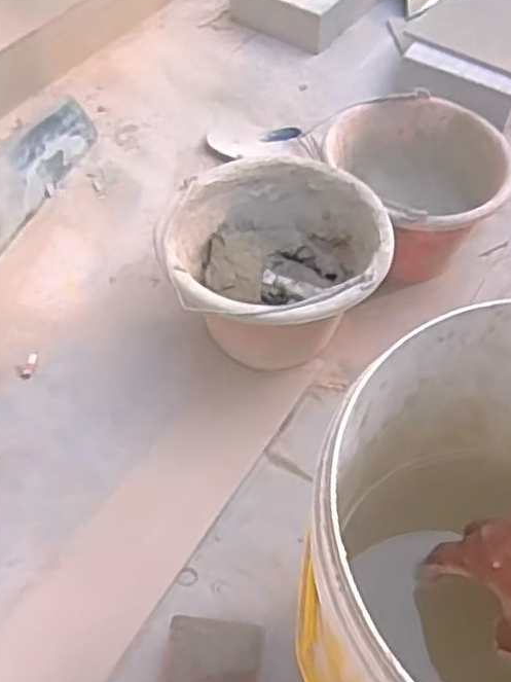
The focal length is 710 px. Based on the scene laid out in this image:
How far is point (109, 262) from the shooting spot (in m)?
0.976

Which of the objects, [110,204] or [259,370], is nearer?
[259,370]

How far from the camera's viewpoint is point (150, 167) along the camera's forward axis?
42.69 inches

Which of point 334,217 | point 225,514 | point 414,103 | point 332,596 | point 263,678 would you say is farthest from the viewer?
point 414,103

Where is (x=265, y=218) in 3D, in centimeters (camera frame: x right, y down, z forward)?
(1.3, -15.0, 88.0)

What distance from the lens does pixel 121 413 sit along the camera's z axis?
2.758 feet

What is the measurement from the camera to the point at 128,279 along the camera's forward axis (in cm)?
95.8

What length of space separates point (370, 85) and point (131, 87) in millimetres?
401

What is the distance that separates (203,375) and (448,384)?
0.392m

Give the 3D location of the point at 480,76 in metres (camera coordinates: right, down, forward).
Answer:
(0.346, -0.405, 1.088)

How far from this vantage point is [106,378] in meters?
0.862

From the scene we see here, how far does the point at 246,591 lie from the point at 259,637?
47mm

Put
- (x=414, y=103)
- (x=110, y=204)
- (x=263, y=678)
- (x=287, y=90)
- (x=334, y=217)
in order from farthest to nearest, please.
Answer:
(x=287, y=90) > (x=110, y=204) > (x=414, y=103) > (x=334, y=217) > (x=263, y=678)

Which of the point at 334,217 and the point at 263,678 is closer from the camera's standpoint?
the point at 263,678

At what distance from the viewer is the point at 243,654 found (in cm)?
66.2

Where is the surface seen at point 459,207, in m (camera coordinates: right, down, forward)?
(0.274, -0.179, 0.949)

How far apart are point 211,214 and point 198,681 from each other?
500 millimetres

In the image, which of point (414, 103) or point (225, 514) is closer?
point (225, 514)

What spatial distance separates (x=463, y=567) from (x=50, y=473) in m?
0.489

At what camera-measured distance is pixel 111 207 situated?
1.039 m

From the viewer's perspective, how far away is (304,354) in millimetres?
855

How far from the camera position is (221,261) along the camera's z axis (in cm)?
82.9

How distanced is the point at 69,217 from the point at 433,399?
2.159 feet
